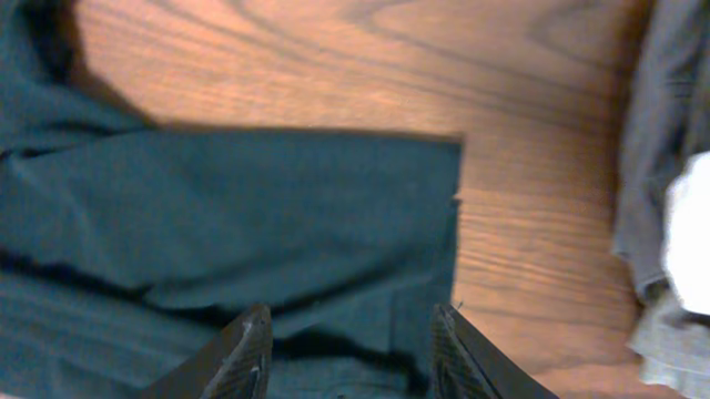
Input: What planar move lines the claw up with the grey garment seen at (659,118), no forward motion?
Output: I'd say 16.9 cm right and 3.0 cm up.
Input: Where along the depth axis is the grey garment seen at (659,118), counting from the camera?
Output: Approximately 19.6 cm.
